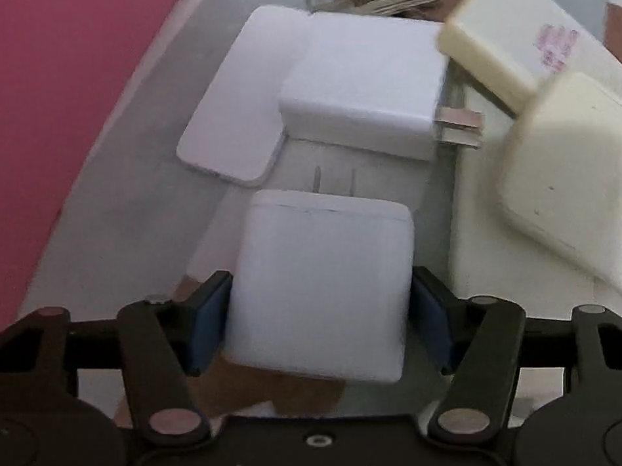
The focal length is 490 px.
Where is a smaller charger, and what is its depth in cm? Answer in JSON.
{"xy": [365, 86], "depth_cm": 16.7}
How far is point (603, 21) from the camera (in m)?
0.22
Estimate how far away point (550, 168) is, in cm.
13.4
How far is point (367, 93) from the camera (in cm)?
16.5
